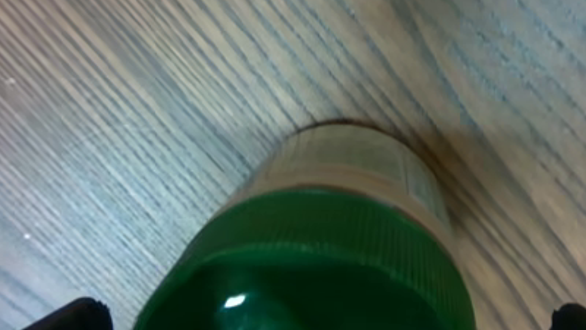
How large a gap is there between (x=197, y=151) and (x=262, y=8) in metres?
0.053

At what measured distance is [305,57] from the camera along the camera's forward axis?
0.491ft

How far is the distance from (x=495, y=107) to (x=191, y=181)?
0.105m

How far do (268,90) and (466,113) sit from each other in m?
0.063

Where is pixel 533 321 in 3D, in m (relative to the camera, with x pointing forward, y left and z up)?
(0.160, -0.085, -0.055)

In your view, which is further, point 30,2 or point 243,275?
point 30,2

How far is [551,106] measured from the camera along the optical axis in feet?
0.453

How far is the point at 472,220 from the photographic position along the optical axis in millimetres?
154

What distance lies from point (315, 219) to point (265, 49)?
84mm

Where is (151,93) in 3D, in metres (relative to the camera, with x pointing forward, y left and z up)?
(0.164, 0.047, 0.024)

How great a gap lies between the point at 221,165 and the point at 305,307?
9.5 centimetres

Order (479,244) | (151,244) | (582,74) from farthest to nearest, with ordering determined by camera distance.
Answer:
(151,244) > (479,244) > (582,74)

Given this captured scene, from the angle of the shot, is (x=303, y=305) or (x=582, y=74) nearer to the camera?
(x=303, y=305)

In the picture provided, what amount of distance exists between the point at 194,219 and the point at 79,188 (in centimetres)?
4.4

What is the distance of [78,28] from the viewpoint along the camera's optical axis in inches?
6.39

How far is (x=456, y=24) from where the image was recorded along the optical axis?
0.450 feet

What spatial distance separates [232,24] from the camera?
0.497ft

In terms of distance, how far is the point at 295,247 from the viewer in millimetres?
75

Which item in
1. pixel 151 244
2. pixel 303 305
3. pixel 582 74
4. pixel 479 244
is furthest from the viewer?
pixel 151 244

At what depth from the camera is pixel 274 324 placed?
3.14 inches

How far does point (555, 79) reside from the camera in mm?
136

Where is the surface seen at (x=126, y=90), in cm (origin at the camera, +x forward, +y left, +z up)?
(16.5, 5.6, 2.5)
